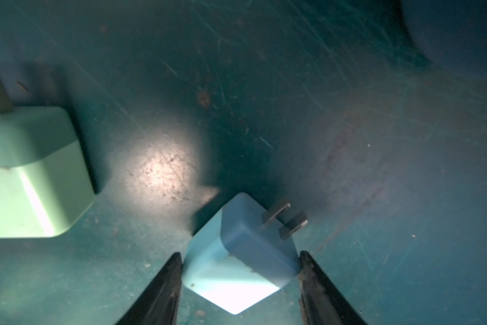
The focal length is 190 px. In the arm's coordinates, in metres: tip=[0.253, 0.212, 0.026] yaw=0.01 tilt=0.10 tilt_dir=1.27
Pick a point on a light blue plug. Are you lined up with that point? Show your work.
Light blue plug: at (241, 256)
Where the gripper would land: (243, 269)
Offset right in the picture ≈ -0.002 m
Offset up in the picture ≈ 0.019 m
Picture right, in the arm's axes = (cos(yaw), sin(yaw)) = (cos(0.01), sin(0.01)) = (1.000, 0.010)
Picture up, in the arm's axes = (-sin(yaw), cos(yaw)) = (-0.010, 1.000)
Move = offset right × picture right + offset up × picture up = -0.002 × (1.000, 0.010) + 0.019 × (-0.010, 1.000) = (-0.002, 0.019) m
New position = tip + move = (0.253, 0.212) + (-0.002, 0.019) = (0.251, 0.231) m
Distance to move = √((-0.002)² + 0.019²) = 0.019 m
Lined up (within 0.02 m)? 0.019 < 0.02, so yes
